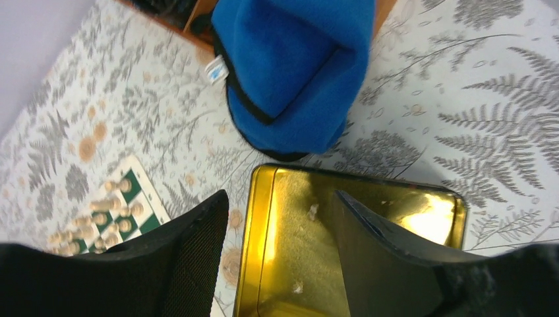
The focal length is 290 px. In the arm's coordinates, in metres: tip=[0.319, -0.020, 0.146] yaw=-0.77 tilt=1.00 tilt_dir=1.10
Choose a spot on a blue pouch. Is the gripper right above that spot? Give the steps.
Blue pouch: at (290, 66)
Going straight down, the gripper lands at: (342, 188)
Gap right in the picture ≈ -0.016 m
Gap up in the picture ≈ 0.091 m
Picture right, in the arm's axes = (cos(yaw), sin(yaw)) = (cos(-0.77), sin(-0.77)) = (0.718, -0.696)
Picture up, in the arm's axes = (-sin(yaw), cos(yaw)) = (0.696, 0.718)
Move = gap right × picture right + gap up × picture up = -0.016 × (0.718, -0.696) + 0.091 × (0.696, 0.718) = (0.052, 0.076) m
New position = tip + move = (0.319, -0.020) + (0.052, 0.076) = (0.371, 0.056) m
Distance to move = √(0.052² + 0.076²) = 0.092 m
Lined up (within 0.02 m)? 0.092 ≥ 0.02, so no
